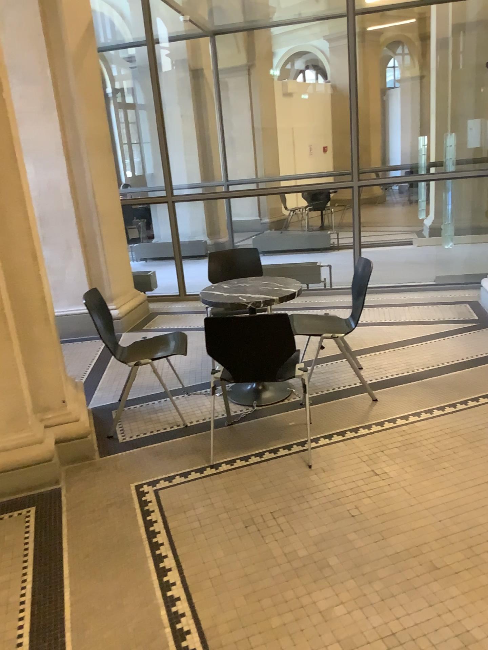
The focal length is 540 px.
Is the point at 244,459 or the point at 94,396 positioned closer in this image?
the point at 244,459

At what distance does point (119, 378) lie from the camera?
13.5 feet

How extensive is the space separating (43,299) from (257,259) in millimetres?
1999

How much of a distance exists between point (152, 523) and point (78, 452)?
72 cm

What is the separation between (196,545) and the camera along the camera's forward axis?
7.21 feet

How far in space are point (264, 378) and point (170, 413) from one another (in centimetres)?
97

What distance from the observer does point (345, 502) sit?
2.39 meters

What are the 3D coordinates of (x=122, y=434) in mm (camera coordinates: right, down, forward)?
(-716, 689, 3201)

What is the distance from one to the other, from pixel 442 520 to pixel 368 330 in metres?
2.47

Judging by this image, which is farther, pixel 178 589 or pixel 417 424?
pixel 417 424

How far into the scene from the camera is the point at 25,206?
2.73 metres

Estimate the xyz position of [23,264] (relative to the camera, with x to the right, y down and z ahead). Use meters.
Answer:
(-1.10, -0.27, 2.70)

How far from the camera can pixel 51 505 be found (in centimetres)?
258

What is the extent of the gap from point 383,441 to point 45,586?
5.68 feet

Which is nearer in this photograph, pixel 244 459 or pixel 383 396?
pixel 244 459

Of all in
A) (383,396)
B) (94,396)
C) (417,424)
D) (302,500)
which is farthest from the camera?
(94,396)

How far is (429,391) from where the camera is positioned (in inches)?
133

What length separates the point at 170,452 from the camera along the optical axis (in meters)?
2.95

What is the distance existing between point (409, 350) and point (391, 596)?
2417 mm

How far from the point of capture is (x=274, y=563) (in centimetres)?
207

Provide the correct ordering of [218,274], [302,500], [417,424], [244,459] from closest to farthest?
1. [302,500]
2. [244,459]
3. [417,424]
4. [218,274]

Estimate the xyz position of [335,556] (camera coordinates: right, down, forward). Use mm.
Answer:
(356, 915, 2076)

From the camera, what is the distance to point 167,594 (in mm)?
1969
